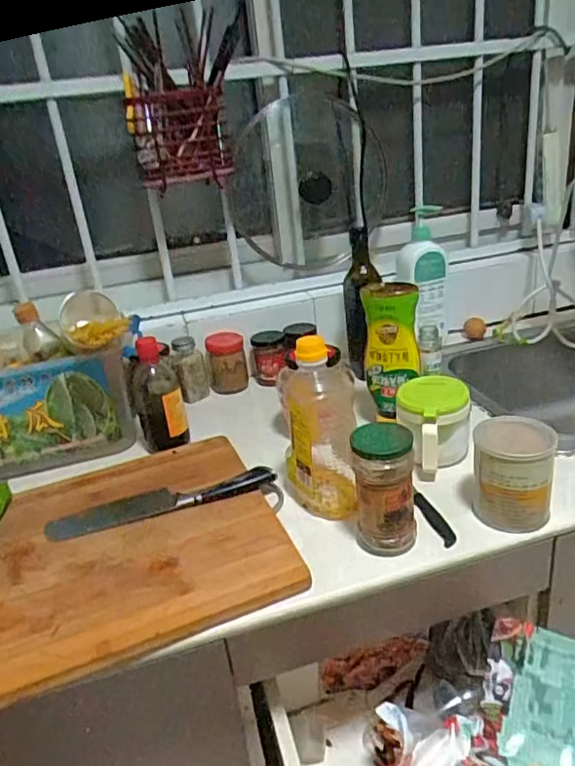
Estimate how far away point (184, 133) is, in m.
0.90
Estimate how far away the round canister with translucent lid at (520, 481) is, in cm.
64.1
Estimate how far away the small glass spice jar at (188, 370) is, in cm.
104.2
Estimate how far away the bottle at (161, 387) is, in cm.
87.1
